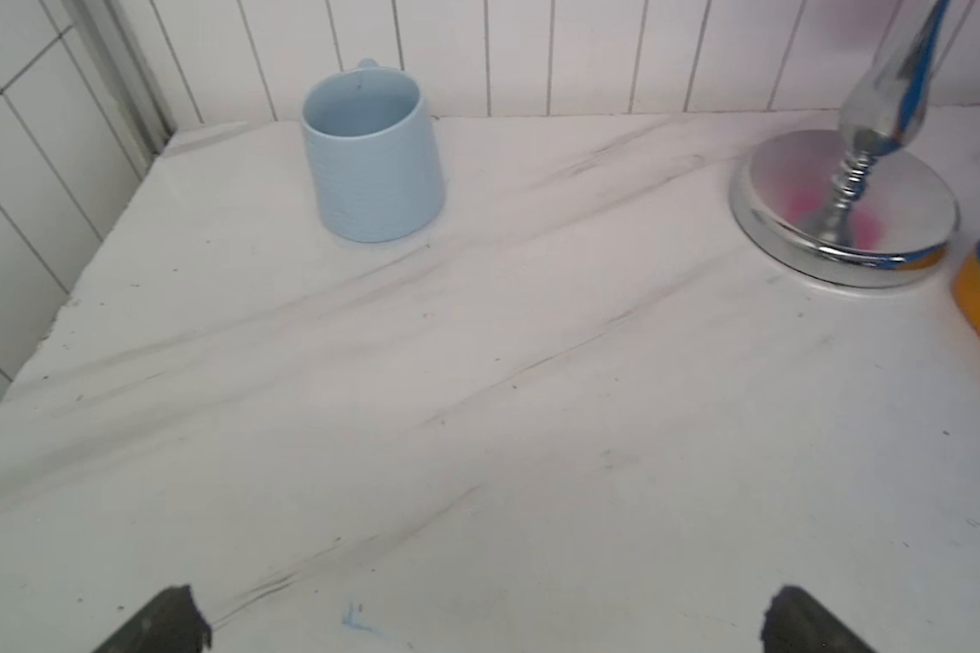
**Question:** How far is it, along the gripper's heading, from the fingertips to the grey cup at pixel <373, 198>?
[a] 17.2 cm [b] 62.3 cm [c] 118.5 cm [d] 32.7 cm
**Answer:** d

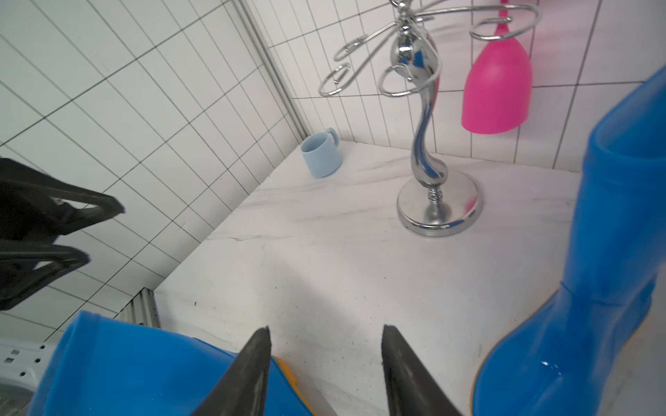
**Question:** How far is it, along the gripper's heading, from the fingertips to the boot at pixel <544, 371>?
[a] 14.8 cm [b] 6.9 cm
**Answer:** b

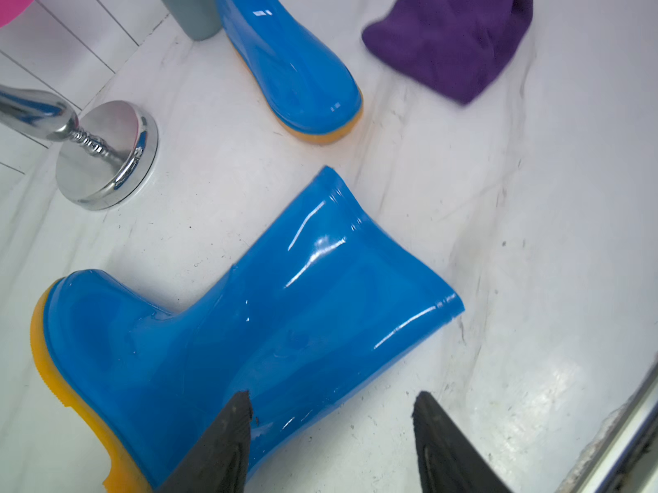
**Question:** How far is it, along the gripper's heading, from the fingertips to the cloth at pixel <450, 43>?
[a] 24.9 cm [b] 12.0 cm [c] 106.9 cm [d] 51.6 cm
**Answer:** a

